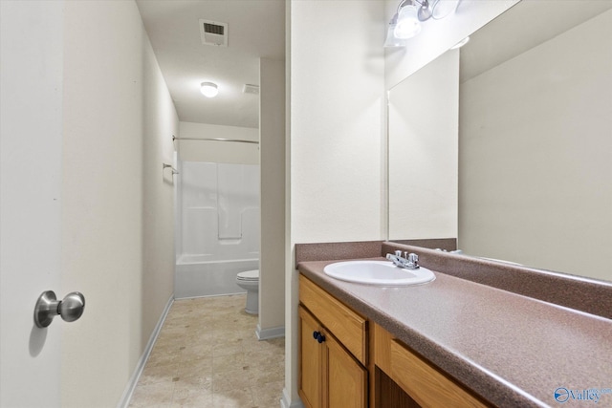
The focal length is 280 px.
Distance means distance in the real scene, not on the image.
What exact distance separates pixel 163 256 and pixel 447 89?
9.20 feet

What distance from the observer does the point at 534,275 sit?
91 cm

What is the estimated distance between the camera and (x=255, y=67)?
8.73 feet

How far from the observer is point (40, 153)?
0.51 m

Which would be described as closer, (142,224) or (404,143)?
(404,143)

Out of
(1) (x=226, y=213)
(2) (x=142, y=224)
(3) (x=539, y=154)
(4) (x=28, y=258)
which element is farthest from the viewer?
(1) (x=226, y=213)

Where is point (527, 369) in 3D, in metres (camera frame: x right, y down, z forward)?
(0.38, 0.29, 0.49)

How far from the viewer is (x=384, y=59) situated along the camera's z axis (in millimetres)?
1738

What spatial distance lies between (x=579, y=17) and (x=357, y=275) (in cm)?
123

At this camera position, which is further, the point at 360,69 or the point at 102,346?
the point at 360,69

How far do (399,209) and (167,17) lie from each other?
2.04 metres

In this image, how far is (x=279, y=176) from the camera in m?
2.52

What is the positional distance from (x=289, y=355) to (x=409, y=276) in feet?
2.74

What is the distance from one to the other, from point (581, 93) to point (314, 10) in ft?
4.35

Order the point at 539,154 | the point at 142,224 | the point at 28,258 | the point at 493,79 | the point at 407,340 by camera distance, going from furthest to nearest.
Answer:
the point at 142,224
the point at 493,79
the point at 539,154
the point at 407,340
the point at 28,258

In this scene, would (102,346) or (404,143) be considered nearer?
(102,346)

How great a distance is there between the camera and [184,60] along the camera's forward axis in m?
2.52

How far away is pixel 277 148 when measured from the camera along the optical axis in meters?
2.51

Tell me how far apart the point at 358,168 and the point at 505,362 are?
1256 millimetres

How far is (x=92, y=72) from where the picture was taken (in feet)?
3.89

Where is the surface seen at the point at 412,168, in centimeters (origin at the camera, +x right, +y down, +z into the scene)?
(59, -20, 158)

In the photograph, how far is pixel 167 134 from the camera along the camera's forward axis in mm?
3111

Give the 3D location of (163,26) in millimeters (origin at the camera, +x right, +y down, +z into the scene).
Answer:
(-1042, -1297, 2068)
